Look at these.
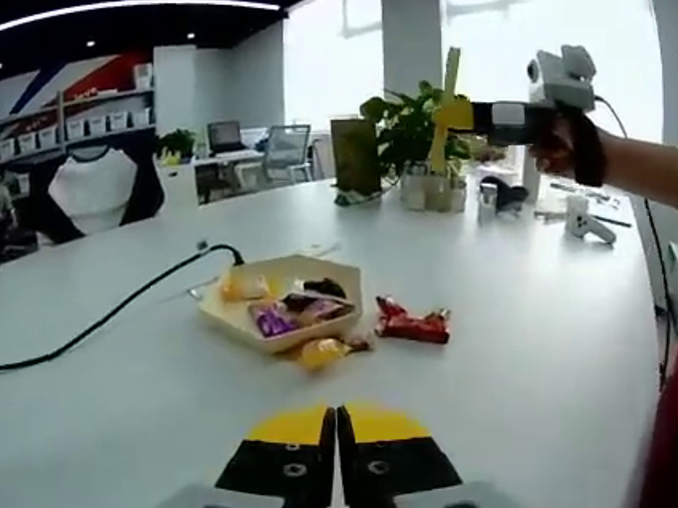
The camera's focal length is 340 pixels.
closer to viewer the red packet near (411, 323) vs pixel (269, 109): The red packet near (411, 323).
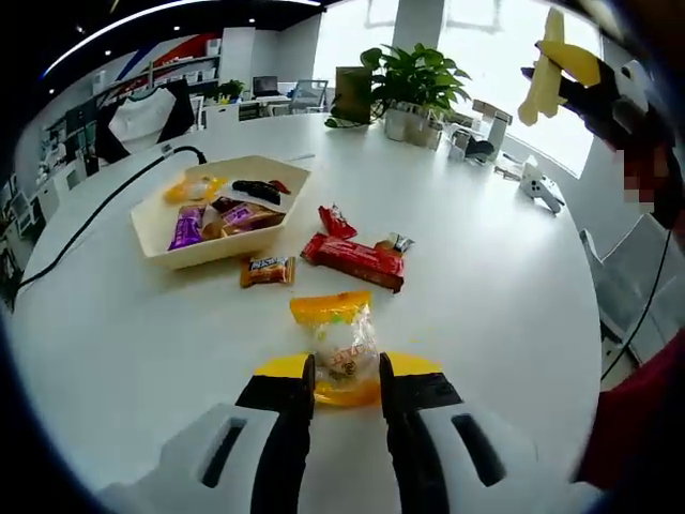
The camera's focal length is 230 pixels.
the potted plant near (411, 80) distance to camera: 51.7 cm.
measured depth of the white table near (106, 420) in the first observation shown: 23.1 cm.
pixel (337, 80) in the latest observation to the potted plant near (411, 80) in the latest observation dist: 36.6 cm.
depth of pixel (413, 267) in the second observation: 19.7 cm.
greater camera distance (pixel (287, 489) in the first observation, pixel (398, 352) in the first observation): Pixel (398, 352) in the first observation.
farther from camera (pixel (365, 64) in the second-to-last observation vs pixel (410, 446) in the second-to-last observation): Pixel (365, 64) in the second-to-last observation.
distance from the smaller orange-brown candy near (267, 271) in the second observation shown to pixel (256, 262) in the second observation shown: 1.3 cm.
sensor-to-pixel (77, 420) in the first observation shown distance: 22.1 cm.
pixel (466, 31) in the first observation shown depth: 210.0 cm.
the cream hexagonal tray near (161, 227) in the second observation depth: 17.9 cm.
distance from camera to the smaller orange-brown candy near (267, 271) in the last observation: 16.0 cm.
